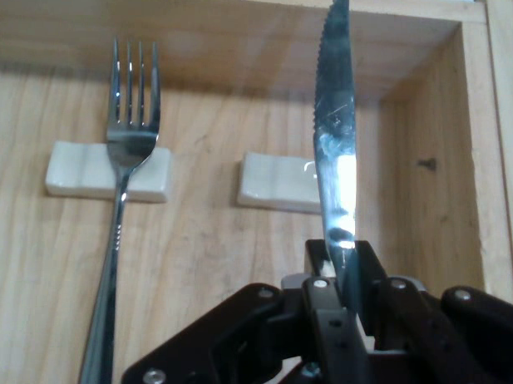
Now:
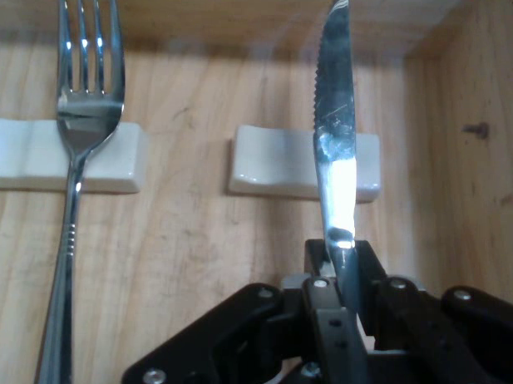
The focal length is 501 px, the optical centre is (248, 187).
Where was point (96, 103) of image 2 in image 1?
[138, 133]
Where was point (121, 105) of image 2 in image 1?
[157, 134]
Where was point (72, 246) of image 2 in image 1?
[117, 243]
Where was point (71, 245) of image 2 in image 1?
[117, 242]
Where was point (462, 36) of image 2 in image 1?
[423, 89]
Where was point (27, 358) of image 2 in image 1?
[80, 326]
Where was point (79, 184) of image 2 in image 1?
[124, 194]
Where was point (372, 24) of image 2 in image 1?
[354, 76]
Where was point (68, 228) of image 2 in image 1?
[114, 228]
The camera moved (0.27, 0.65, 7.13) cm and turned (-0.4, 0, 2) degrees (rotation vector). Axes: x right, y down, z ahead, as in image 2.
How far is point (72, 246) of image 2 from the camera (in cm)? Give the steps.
Same point in image 1: (117, 243)
Lens distortion: small
With the camera's turn undone = (117, 243) rotated by (0.4, 0, -2) degrees = (119, 244)
Parallax in x = 119 - 72 = 47 px
Pixels from centre = 119 - 248 = -129 px
Depth = (focal length · move right - pixels from centre · move ahead) / parallax = (501 · 0.27 - (-129) · 7.13) / 47 = (135.27 - (-919.77)) / 47 = 1055.04 / 47 = 22.4 cm
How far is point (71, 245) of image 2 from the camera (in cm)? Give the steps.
Same point in image 1: (117, 242)
Lens distortion: small
With the camera's turn undone = (117, 242) rotated by (0.4, 0, -2) degrees = (119, 243)
Parallax in x = 119 - 71 = 48 px
Pixels from centre = 119 - 248 = -129 px
Depth = (focal length · move right - pixels from centre · move ahead) / parallax = (501 · 0.27 - (-129) · 7.13) / 48 = (135.27 - (-919.77)) / 48 = 1055.04 / 48 = 22.0 cm
